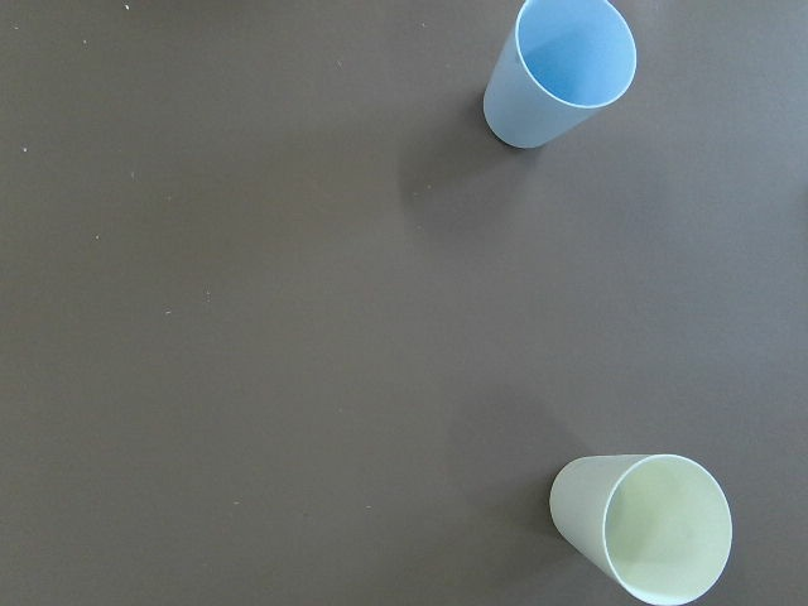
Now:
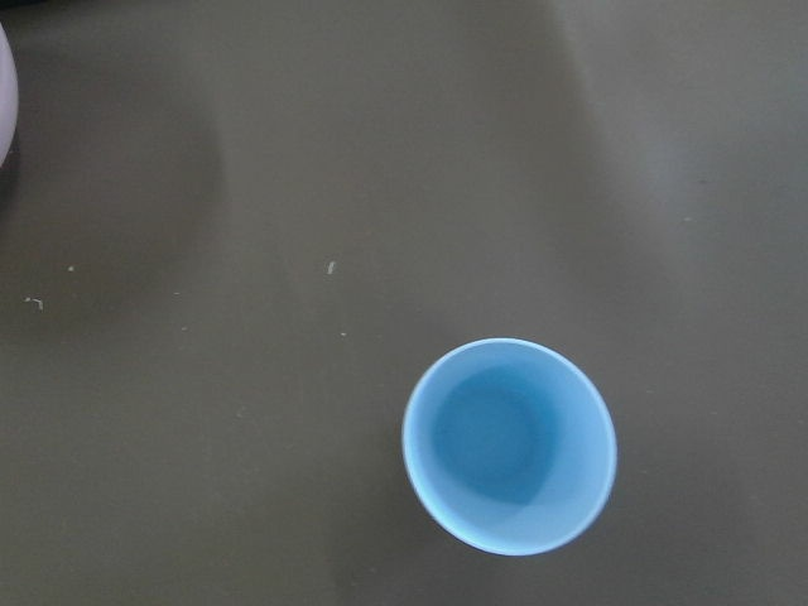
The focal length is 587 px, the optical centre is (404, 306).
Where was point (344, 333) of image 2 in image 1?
[401, 20]
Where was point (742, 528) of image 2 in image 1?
[641, 190]
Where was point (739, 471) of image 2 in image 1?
[642, 158]
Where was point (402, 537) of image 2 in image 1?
[432, 159]
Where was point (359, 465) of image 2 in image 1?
[405, 108]
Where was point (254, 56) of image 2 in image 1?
out of view
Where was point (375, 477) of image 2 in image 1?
[416, 118]
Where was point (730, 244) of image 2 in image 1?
[652, 27]
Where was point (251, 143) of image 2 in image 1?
out of view
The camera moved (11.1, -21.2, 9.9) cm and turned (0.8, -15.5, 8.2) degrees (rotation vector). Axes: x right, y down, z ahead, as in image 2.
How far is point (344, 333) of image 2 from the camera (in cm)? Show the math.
Same point in image 1: (401, 20)
Lens distortion: small
With the camera's turn undone = (401, 20) rotated by (-0.8, 15.5, -8.2) degrees = (521, 15)
Parallax in y = 15 - 333 = -318 px
Pixels from centre = 15 - 306 = -291 px
Depth = (focal length · move down - pixels from centre · move ahead) / parallax = (587 · (-21.2) - (-291) · 9.9) / (-318) = (-12444.4 - (-2880.9)) / (-318) = -9563.5 / (-318) = 30.1 cm
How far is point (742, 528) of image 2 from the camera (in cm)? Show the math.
Same point in image 1: (641, 190)
Lens distortion: small
With the camera's turn undone = (641, 190) rotated by (-0.8, 15.5, -8.2) degrees = (829, 130)
Parallax in y = 130 - 528 = -398 px
Pixels from centre = 130 - 306 = -176 px
Depth = (focal length · move down - pixels from centre · move ahead) / parallax = (587 · (-21.2) - (-176) · 9.9) / (-398) = (-12444.4 - (-1742.4)) / (-398) = -10702 / (-398) = 26.9 cm
